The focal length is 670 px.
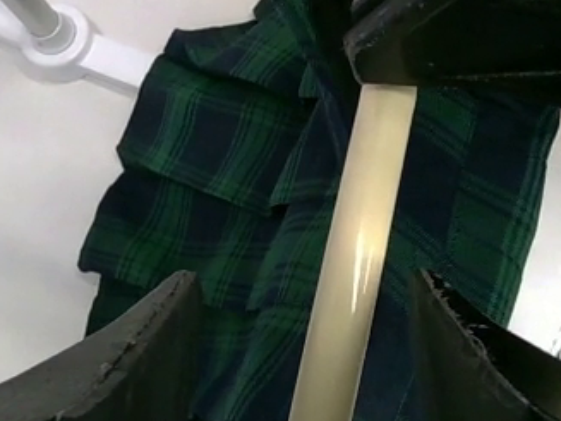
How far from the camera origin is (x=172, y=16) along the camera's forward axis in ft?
1.818

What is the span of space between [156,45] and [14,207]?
0.170m

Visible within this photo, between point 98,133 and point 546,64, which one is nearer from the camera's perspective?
point 546,64

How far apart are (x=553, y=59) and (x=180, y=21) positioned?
0.473m

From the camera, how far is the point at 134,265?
492 mm

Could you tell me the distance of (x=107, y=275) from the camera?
0.493 meters

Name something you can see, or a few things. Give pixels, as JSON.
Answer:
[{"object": "pale cream plastic hanger", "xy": [366, 222]}]

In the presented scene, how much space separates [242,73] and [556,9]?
1.357 ft

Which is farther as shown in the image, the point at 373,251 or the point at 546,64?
the point at 373,251

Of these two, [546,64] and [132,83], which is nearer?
[546,64]

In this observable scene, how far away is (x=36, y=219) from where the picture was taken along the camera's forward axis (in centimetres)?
51.6

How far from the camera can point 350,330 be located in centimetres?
13.6

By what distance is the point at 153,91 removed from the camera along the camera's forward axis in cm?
51.8

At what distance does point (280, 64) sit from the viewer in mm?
499

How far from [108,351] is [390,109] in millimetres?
76

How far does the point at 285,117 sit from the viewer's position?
1.640ft

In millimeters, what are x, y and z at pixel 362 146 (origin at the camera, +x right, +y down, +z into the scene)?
(17, -14, 141)

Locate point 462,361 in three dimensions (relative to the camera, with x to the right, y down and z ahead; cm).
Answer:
(2.6, 2.2, 9.6)
